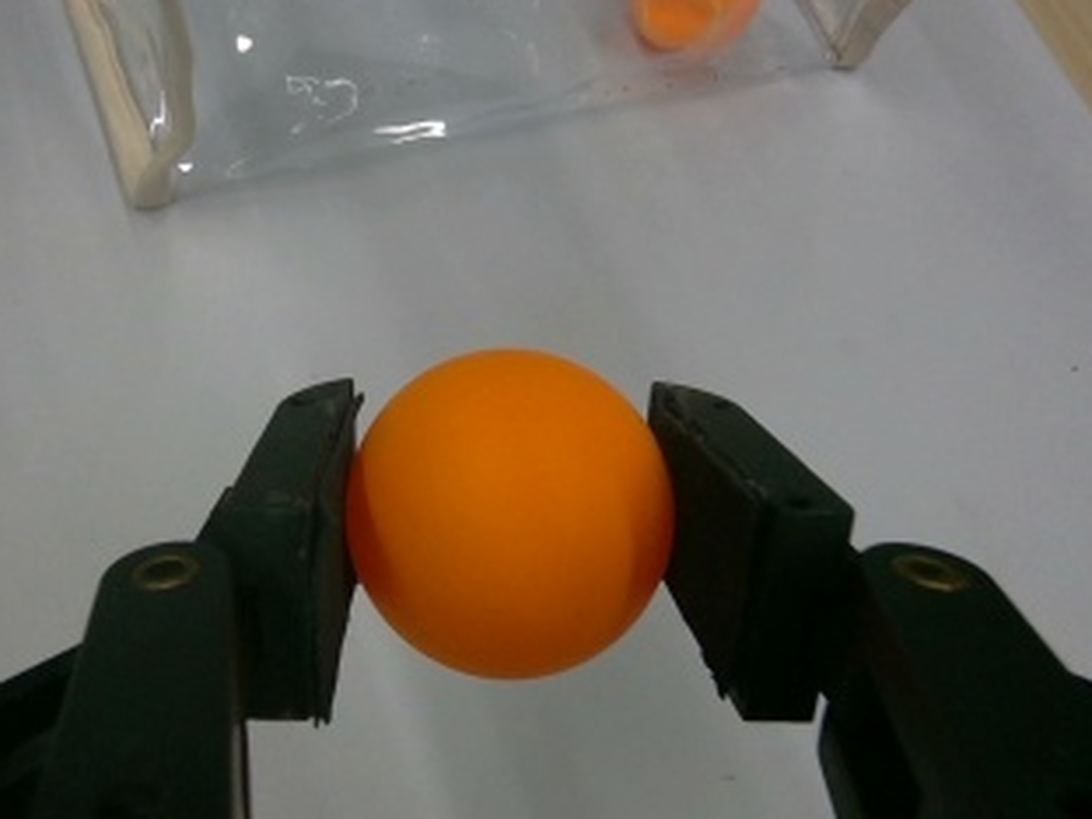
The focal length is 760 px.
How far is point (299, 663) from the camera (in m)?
0.064
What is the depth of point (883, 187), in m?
0.252
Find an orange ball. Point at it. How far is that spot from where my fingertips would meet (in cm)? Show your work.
Where the fingertips would meet: at (499, 442), depth ≈ 11.2 cm
Orange ball: at (509, 495), depth ≈ 6.8 cm
Ahead = object depth - fingertip depth = 6.8 - 11.2 = -4.4 cm
Right of the fingertips ≈ -0.3 cm
Down from the fingertips ≈ 0.2 cm
Straight-line distance = √(ahead² + right² + down²) = √((-4.4)² + (-0.3)² + 0.2²) = 4.4 cm
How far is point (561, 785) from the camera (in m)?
0.182
